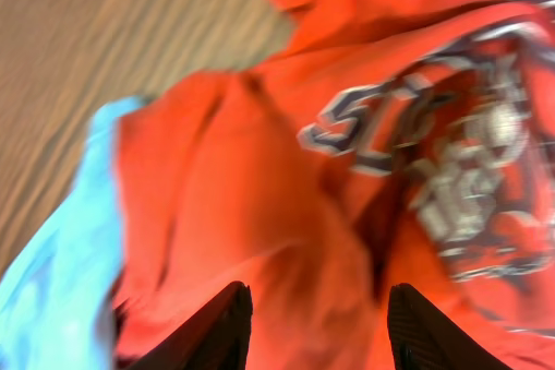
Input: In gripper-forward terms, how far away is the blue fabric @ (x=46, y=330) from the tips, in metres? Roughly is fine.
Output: Along where the gripper points, the separation between its tips and the blue fabric is 0.04 m.
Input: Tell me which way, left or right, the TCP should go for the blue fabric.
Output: Relative to the end effector, the blue fabric falls on the left.
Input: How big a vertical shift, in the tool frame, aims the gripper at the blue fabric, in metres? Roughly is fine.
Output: In the eye-in-hand camera, the up/down gap between the gripper's aim and the blue fabric is 0.06 m down.
